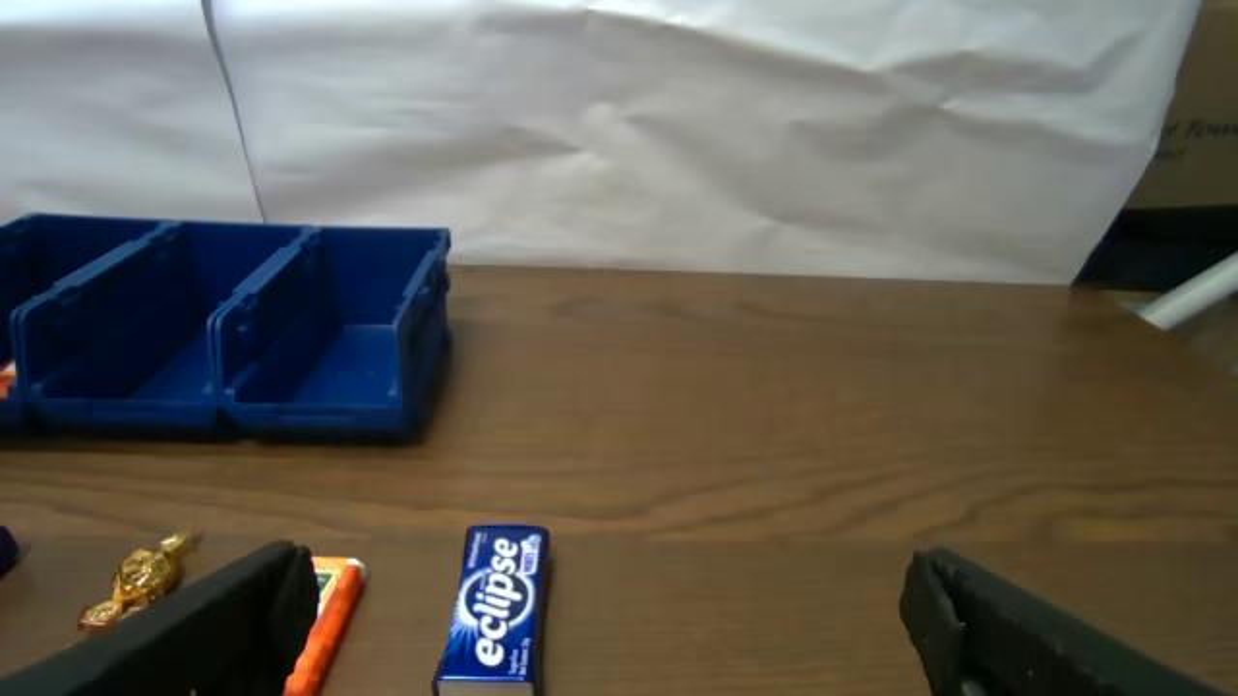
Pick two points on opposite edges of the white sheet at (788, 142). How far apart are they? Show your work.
Actual size ~ 80.1 cm
Edge pixels: (248, 142), (1157, 142)
Size in the image = 1157 - 248 = 909 px
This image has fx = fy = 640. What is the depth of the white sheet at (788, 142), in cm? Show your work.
Distance from the camera = focal length * actual size / size in the image = 640 * 80.1 / 909 = 56.4 cm
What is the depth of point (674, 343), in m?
0.50
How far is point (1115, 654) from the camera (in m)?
0.07
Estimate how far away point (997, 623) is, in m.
0.08
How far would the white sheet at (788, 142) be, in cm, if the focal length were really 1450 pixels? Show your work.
Distance from the camera = focal length * actual size / size in the image = 1450 * 80.1 / 909 = 127.8 cm
